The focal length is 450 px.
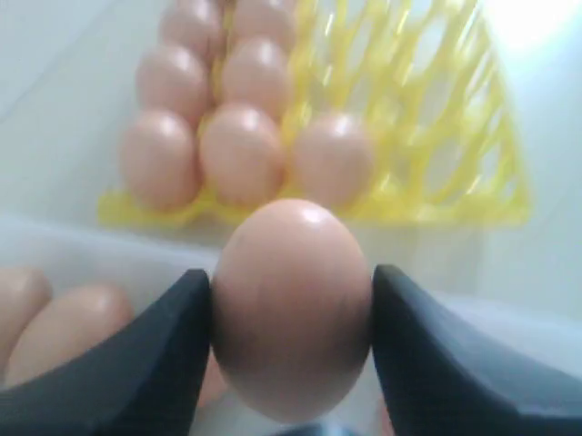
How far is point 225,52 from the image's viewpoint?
11.66 inches

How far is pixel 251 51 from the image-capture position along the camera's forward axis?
0.26 metres

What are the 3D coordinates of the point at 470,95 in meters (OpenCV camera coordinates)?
(0.115, -0.065, 0.286)

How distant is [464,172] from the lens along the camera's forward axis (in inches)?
10.82

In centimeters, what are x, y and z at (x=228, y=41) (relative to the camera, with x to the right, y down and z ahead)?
(-4.0, -10.3, 29.5)

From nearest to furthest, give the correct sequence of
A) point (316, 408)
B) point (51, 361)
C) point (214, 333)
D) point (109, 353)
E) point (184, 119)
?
point (316, 408) < point (109, 353) < point (214, 333) < point (51, 361) < point (184, 119)

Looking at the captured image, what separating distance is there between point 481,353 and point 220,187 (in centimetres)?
16.4

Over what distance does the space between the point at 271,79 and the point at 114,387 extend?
204mm

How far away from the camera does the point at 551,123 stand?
1.024 feet

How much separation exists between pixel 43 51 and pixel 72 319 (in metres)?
0.26

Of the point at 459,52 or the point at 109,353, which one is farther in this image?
the point at 459,52

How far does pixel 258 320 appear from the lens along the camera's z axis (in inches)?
3.39

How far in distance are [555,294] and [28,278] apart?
10.60 inches

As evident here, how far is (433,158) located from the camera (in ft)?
0.96

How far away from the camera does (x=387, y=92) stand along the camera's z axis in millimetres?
300

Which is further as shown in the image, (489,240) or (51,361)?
(489,240)

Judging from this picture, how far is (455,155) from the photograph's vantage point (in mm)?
298

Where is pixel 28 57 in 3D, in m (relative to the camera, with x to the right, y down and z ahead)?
(-0.201, -0.109, 0.350)

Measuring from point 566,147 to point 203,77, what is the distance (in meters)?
0.24

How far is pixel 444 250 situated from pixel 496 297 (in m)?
0.04

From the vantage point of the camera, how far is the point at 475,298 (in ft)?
0.80

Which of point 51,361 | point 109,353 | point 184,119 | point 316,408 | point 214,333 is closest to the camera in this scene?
point 316,408
